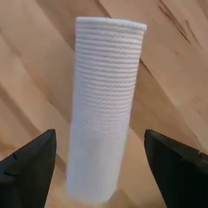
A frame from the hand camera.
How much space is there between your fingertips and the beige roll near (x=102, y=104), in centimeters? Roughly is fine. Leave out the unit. 5
